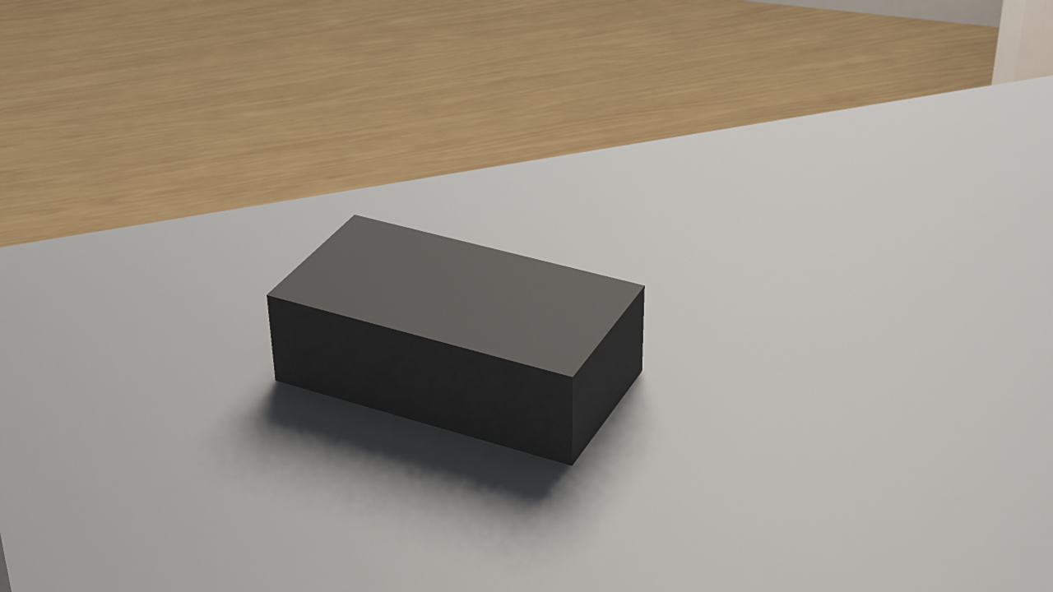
depth at the spot at pixel <48, 399> = 40 centimeters.
the block @ <459, 336> camera depth = 38 centimeters.
estimated depth of the spot at pixel <746, 274> = 44 centimeters.
the spot at pixel <522, 258> range from camera = 41 centimeters.
distance from the spot at pixel <522, 258> to the block @ <459, 336> = 3 centimeters.
the spot at pixel <985, 111> or the spot at pixel <64, 383> nearer camera = The spot at pixel <64, 383>.
Euclidean the spot at pixel <64, 383>–the spot at pixel <746, 274> = 16 centimeters.
depth of the spot at pixel <503, 428> = 38 centimeters.
